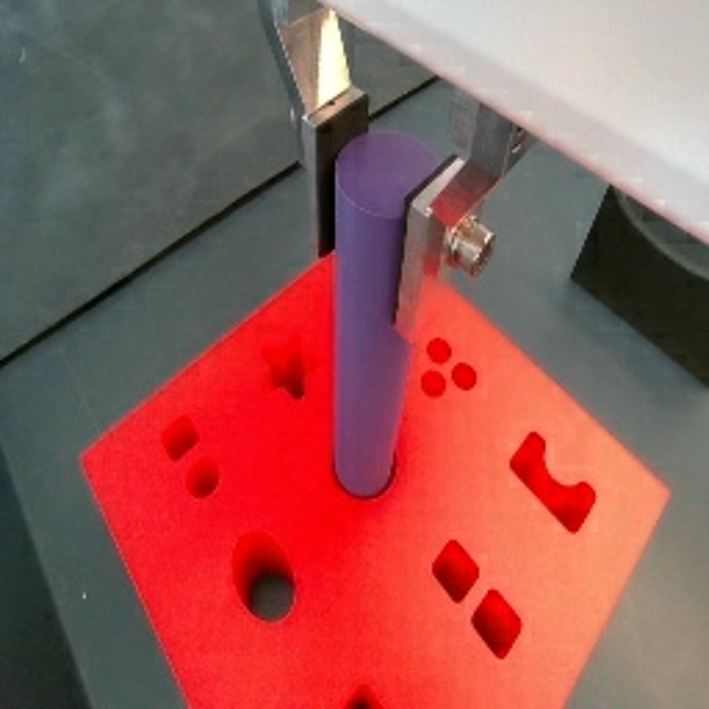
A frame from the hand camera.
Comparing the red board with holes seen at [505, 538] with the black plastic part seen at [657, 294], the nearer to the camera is the red board with holes.
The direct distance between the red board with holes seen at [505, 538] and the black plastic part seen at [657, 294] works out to 8 inches.
